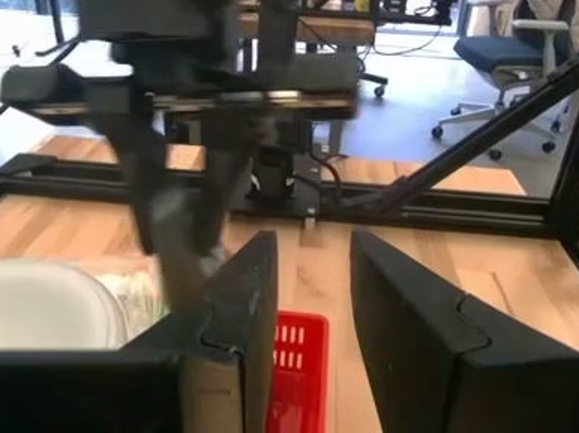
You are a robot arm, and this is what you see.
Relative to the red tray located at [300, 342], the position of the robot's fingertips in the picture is higher.
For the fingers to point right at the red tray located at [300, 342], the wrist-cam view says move down.
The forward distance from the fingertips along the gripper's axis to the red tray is 0.231 metres.
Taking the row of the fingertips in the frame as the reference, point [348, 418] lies below it.
